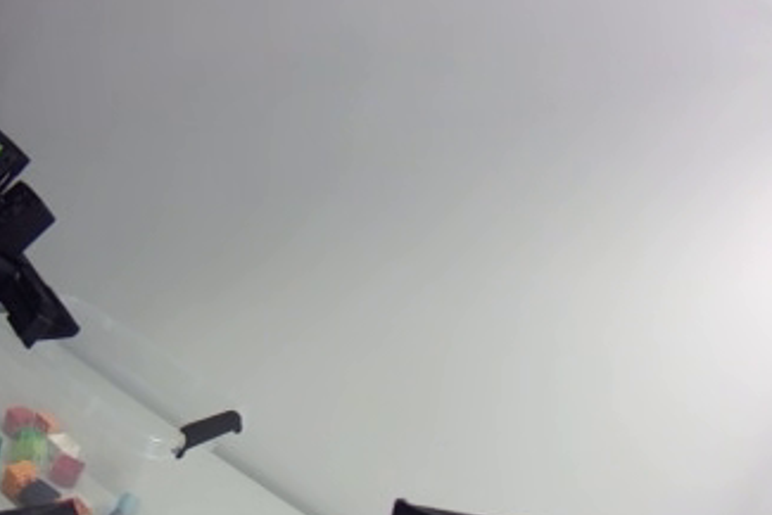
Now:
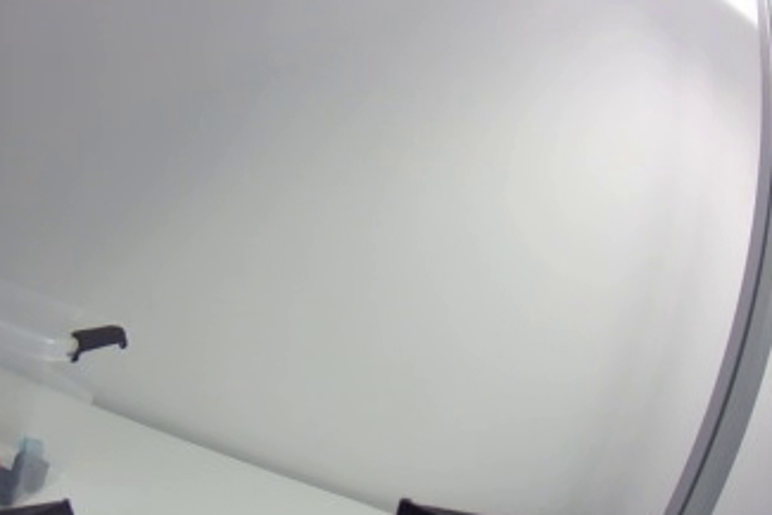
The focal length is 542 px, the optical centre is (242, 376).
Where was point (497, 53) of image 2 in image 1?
[676, 152]
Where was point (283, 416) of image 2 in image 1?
[390, 501]
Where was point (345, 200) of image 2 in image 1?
[496, 293]
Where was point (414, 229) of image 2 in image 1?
[561, 336]
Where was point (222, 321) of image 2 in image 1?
[348, 394]
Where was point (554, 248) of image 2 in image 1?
[697, 380]
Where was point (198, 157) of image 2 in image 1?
[351, 219]
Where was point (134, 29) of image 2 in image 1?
[299, 66]
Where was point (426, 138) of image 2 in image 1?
[590, 239]
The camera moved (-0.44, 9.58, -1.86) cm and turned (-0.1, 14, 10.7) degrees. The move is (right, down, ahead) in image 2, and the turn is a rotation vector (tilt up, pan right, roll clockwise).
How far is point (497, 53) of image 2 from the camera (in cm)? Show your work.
Match in image 1: (676, 152)
Lens distortion: too large to triangulate
Depth ≈ 66.5 cm
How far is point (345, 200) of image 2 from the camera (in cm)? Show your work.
Match in image 1: (496, 293)
Lens distortion: too large to triangulate
Depth ≈ 74.7 cm
